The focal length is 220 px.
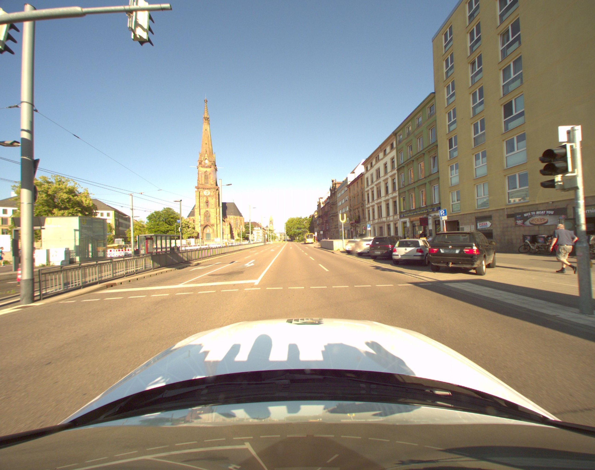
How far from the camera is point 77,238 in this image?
1972 cm

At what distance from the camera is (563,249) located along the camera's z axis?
8344mm

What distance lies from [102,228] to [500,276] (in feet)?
102

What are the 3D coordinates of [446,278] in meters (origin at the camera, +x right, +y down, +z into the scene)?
(5.16, 1.58, 7.93)

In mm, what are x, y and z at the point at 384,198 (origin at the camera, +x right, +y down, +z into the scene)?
(14283, -5993, 38427)

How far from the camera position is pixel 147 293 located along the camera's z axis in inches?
282

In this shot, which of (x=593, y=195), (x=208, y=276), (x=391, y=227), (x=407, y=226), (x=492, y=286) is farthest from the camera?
(x=391, y=227)

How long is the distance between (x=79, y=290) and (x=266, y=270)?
6.95 meters

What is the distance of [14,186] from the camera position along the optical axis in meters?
56.0

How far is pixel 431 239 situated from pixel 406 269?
75.3 inches

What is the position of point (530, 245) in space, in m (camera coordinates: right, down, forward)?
(15.15, 0.80, 14.75)

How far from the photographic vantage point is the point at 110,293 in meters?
7.70

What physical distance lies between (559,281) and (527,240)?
10.1 meters

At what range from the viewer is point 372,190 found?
143 ft

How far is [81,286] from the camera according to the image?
27.4ft

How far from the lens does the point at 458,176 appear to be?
861 inches

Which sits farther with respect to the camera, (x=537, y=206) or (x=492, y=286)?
(x=537, y=206)

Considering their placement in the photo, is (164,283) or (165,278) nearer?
(164,283)

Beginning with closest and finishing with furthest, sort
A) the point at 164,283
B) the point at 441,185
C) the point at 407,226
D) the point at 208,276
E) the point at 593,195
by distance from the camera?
the point at 164,283, the point at 208,276, the point at 593,195, the point at 441,185, the point at 407,226

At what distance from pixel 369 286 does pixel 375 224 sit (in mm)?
37886

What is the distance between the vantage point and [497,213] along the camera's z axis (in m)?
17.8

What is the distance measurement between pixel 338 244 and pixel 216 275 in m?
19.1

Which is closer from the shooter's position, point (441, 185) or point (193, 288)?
point (193, 288)
